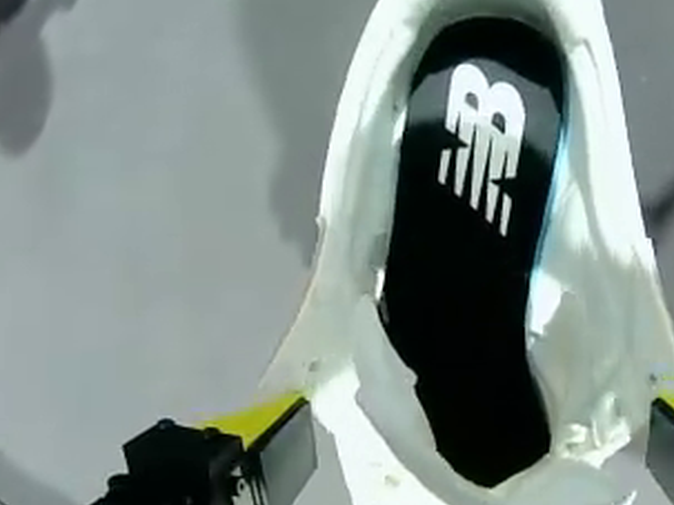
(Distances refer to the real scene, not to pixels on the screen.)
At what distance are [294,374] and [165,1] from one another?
0.214m

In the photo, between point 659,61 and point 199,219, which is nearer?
point 659,61

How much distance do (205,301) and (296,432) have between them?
153 mm

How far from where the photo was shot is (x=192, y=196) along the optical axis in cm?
23.6

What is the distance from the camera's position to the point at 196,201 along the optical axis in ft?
0.773

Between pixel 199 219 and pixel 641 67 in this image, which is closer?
pixel 641 67

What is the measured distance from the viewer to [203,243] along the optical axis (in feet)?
0.783

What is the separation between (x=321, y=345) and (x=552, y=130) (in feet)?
0.348

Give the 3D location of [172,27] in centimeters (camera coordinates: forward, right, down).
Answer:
(22.4, -9.6, -11.5)

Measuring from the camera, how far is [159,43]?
227 millimetres

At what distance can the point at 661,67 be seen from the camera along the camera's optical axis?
16.9cm

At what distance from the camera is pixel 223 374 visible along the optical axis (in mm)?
251

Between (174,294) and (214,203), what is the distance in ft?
0.185

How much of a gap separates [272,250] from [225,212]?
0.031 m

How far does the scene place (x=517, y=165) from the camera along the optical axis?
0.155 m

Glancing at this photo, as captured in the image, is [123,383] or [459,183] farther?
[123,383]

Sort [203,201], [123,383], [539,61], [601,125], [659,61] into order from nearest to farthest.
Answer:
[601,125] → [539,61] → [659,61] → [203,201] → [123,383]

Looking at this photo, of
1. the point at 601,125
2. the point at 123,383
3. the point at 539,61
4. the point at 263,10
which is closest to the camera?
the point at 601,125

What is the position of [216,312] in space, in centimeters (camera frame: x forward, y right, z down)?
(24.4, -6.5, 3.1)

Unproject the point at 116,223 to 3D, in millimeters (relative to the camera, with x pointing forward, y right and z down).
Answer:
(251, -129, -15)

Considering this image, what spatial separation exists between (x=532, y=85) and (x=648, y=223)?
0.098 metres

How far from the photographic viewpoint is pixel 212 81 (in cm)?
22.3

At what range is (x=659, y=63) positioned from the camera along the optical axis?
6.66 inches
